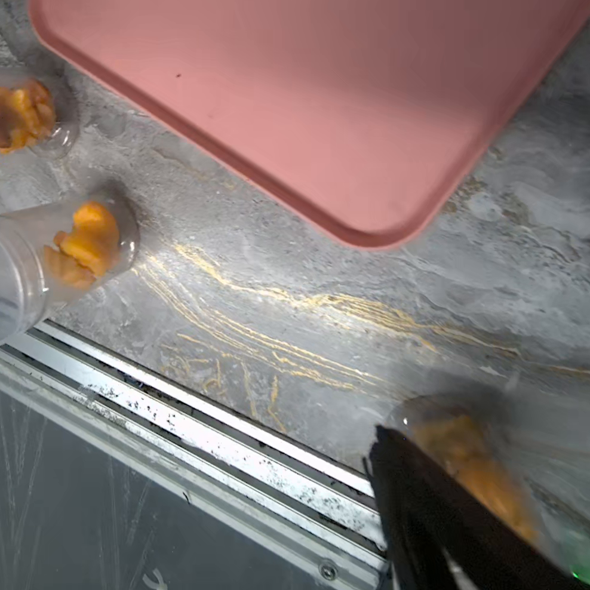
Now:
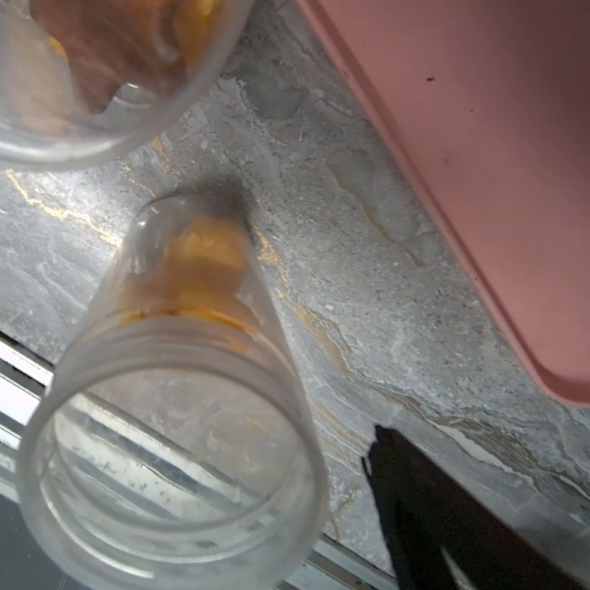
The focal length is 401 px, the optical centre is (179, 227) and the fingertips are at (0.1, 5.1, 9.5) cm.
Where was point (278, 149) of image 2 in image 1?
[124, 151]
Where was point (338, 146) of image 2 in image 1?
[153, 135]
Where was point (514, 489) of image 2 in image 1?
[408, 353]
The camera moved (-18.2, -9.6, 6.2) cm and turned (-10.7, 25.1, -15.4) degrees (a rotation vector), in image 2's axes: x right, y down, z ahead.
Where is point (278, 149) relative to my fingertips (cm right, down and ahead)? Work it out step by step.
In image 1: (124, 151)
Lens distortion: small
With the camera's turn undone = (124, 151) rotated by (10.7, -25.1, 15.4) degrees = (-48, 6)
Disparity in x = -48 − 278 = -326 px
Pixels from centre = -48 − 179 = -227 px
Depth = (focal length × move right − pixels from centre × move ahead) ÷ disparity = (401 × (-18.2) − (-227) × 6.2) ÷ (-326) = (-7298.2 − (-1407.4)) ÷ (-326) = -5890.8 ÷ (-326) = 18.1 cm
Right of the camera ≈ 4.5 cm
Down from the camera ≈ -3.3 cm
From the fingertips = (right, down, depth) − fingertips = (4.5, -3.3, 18.1) − (0.1, 5.1, 9.5) = (4.4, -8.4, 8.6) cm
Would closing now pinch that exact spot? no
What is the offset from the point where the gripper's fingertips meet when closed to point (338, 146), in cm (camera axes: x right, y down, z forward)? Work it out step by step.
In image 1: (153, 135)
Lens distortion: small
With the camera's turn undone = (153, 135) rotated by (10.7, -25.1, 15.4) degrees = (-4, 3)
Disparity in x = -4 − 338 = -342 px
Pixels from centre = -4 − 179 = -183 px
Depth = (focal length × move right − pixels from centre × move ahead) ÷ disparity = (401 × (-18.2) − (-183) × 6.2) ÷ (-342) = (-7298.2 − (-1134.6)) ÷ (-342) = -6163.6 ÷ (-342) = 18.0 cm
Right of the camera ≈ 7.2 cm
Down from the camera ≈ -3.4 cm
From the fingertips = (right, down, depth) − fingertips = (7.2, -3.4, 18.0) − (0.1, 5.1, 9.5) = (7.1, -8.5, 8.5) cm
Would closing now pinch that exact spot? no
